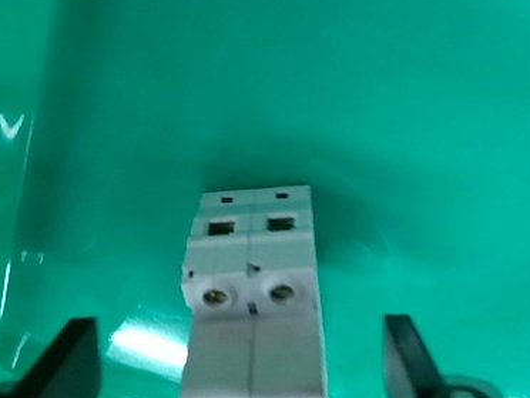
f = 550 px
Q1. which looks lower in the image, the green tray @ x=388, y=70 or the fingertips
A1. The fingertips

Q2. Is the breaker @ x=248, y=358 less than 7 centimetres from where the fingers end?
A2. Yes

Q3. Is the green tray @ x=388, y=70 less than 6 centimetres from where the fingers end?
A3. No

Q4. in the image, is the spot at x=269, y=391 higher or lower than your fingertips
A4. Lower

